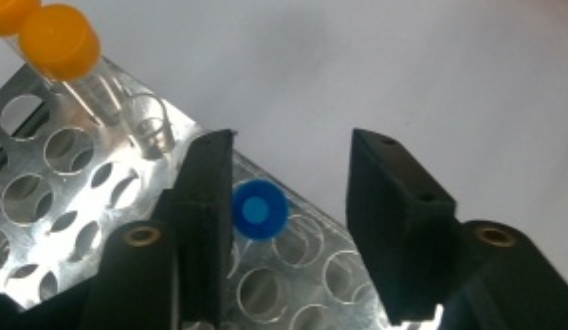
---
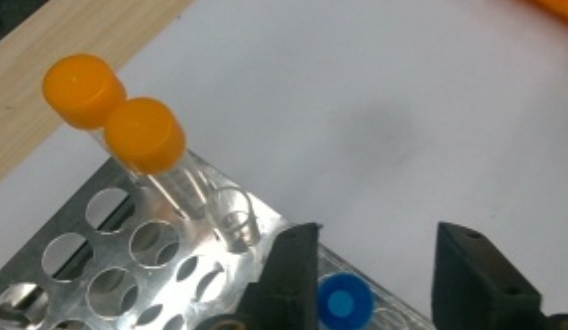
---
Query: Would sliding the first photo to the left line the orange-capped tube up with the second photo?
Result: no
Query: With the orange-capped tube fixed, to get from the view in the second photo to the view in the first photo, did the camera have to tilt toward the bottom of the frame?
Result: yes
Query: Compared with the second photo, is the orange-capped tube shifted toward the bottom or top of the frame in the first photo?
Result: top
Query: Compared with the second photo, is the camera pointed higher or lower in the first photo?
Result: lower
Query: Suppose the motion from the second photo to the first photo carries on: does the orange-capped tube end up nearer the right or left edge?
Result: left
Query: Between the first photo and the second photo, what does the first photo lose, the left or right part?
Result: left
